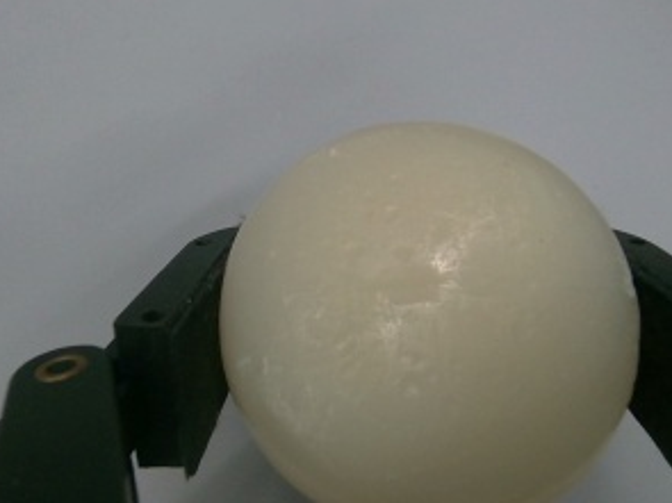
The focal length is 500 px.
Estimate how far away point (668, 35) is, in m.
0.17
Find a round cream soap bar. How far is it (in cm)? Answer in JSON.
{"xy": [431, 303], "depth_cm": 6.5}
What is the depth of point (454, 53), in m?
0.16
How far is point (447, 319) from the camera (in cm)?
6.4
